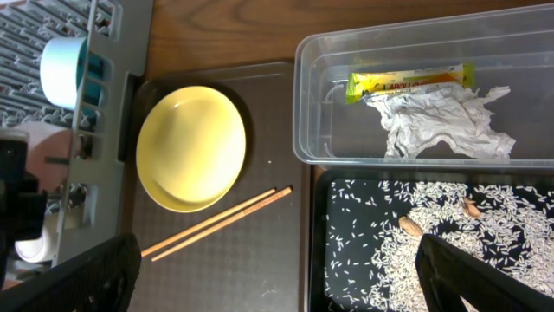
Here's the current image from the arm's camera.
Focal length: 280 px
Along the tool axis, the yellow plate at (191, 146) sits beyond the tool tip by 0.319 m.
The TCP must translate sideways to align with the yellow plate, by 0.127 m to the left.
